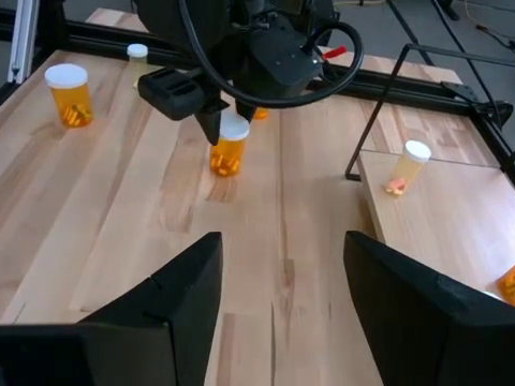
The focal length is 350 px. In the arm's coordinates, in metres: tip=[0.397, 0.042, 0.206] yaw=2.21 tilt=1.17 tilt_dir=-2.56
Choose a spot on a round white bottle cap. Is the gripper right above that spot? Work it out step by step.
Round white bottle cap: at (416, 150)
Spot straight below the gripper: below the picture
Offset right in the picture ≈ 0.161 m
Offset up in the picture ≈ 0.210 m
Picture right, in the arm's axes = (cos(yaw), sin(yaw)) = (cos(2.21), sin(2.21)) = (-0.597, 0.803)
Picture up, in the arm's axes = (-sin(yaw), cos(yaw)) = (-0.803, -0.597)
Move = offset right × picture right + offset up × picture up = 0.161 × (-0.597, 0.803) + 0.210 × (-0.803, -0.597) = (-0.265, 0.004) m
New position = tip + move = (0.397, 0.042) + (-0.265, 0.004) = (0.132, 0.046) m
Distance to move = √((-0.265)² + 0.004²) = 0.265 m
Lined up (within 0.02 m)? 0.265 ≥ 0.02, so no
